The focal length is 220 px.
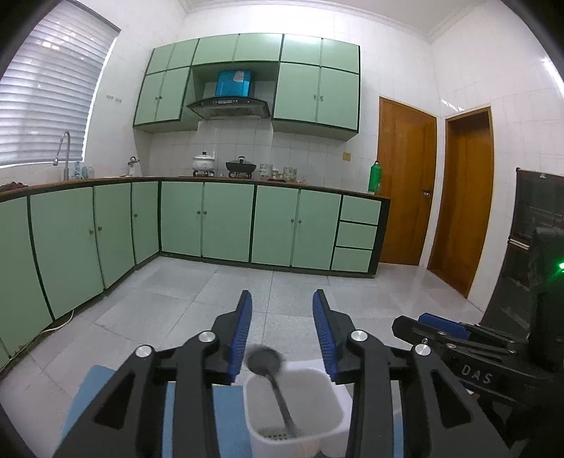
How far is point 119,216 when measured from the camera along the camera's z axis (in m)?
1.216

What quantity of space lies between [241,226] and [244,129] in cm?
109.9

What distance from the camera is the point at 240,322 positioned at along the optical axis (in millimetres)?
98

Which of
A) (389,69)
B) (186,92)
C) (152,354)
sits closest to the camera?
(152,354)

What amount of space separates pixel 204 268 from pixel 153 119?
1597mm

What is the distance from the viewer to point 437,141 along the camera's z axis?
199.4 centimetres

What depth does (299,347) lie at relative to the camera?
99.0 centimetres

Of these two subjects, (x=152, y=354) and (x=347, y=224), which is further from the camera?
(x=347, y=224)

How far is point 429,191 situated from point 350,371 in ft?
9.331

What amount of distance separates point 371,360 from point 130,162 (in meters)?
2.427

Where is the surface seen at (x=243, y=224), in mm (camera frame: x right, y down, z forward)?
(-319, -127, 1817)

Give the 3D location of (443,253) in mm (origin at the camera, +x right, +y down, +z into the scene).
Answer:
(2007, 172, 2110)

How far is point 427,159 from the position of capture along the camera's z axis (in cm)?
206.5

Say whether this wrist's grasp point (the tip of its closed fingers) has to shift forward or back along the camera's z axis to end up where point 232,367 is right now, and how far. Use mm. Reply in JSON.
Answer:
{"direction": "back", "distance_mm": 60}

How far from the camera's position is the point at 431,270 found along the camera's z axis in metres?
2.230

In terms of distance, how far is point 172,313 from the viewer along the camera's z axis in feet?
3.630

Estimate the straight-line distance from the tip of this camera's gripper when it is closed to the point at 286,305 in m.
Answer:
1.307

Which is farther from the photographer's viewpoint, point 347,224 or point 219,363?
point 347,224

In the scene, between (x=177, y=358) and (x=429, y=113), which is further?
(x=429, y=113)

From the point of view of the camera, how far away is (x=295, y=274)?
188.1 cm

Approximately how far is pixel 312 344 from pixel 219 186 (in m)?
1.399

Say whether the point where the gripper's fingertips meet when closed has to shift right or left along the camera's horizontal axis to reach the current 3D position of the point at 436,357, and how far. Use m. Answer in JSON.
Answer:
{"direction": "right", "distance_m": 0.062}

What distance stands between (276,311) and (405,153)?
2211 millimetres

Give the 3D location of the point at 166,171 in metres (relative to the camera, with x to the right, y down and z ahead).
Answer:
(-1.362, -0.803, 2.209)

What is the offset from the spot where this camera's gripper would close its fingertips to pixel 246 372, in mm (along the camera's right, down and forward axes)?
(-147, 528, 653)

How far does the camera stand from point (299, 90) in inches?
61.95

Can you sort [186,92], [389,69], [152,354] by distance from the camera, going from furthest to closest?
1. [389,69]
2. [186,92]
3. [152,354]
